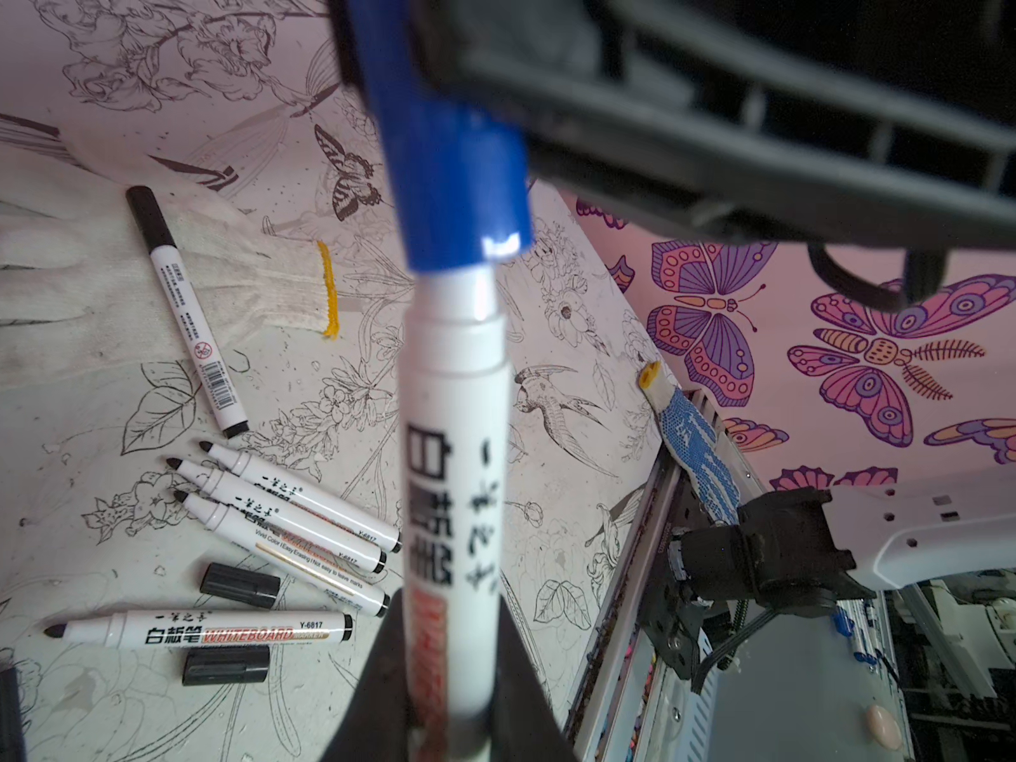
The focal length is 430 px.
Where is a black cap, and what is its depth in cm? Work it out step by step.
Position in the image: (231, 583)
Endpoints: (204, 576), (277, 594)
Size in pixels = √((277 - 204)² + (594 - 576)²) = 75 px
Actual size ≈ 3.5 cm
Distance from the camera = focal length × actual size / size in pixels = 430 × 3.5 / 75 = 20.1 cm
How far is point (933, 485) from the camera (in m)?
0.307
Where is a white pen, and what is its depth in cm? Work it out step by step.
Position in the image: (218, 485)
Endpoints: (167, 460), (385, 563)
Size in pixels = √((385 - 167)² + (563 - 460)²) = 241 px
Actual size ≈ 12.6 cm
Distance from the camera = focal length × actual size / size in pixels = 430 × 12.6 / 241 = 22.5 cm
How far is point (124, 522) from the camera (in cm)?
19.7
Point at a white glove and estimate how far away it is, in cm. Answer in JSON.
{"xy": [83, 284], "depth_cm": 21.4}
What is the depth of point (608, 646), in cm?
35.7
